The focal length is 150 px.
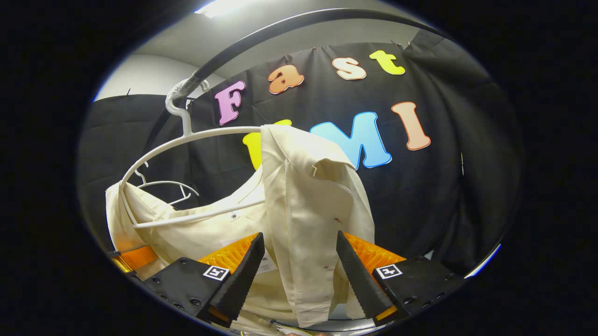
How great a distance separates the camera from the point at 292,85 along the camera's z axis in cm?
77.9

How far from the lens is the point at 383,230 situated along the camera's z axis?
73.9 centimetres

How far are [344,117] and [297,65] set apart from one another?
0.553 m

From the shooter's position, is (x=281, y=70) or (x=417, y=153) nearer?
(x=417, y=153)

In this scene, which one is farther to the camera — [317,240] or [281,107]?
[281,107]

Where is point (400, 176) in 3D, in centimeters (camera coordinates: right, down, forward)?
(55.7, 3.1, 69.0)

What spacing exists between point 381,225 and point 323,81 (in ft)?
3.387

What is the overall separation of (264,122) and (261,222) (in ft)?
2.549

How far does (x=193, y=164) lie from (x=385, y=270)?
3.803ft

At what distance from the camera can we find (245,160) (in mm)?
853

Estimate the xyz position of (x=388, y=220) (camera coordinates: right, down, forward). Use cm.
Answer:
(52.3, 32.4, 72.7)

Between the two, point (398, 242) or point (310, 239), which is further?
point (398, 242)

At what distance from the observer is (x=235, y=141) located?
2.798ft

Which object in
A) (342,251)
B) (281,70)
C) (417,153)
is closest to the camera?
(342,251)

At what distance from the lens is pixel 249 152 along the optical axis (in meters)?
0.848

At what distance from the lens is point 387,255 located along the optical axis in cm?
8.5

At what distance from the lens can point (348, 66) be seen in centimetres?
68.9

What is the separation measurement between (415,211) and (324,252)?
87.3 centimetres

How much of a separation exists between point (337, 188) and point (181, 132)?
1255 millimetres

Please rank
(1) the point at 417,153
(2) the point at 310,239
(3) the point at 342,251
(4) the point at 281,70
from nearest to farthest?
(3) the point at 342,251 < (2) the point at 310,239 < (1) the point at 417,153 < (4) the point at 281,70

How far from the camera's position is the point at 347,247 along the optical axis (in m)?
0.113

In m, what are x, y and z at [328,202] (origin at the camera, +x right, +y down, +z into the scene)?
(0.037, 0.045, 0.183)

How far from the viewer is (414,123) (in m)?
0.635
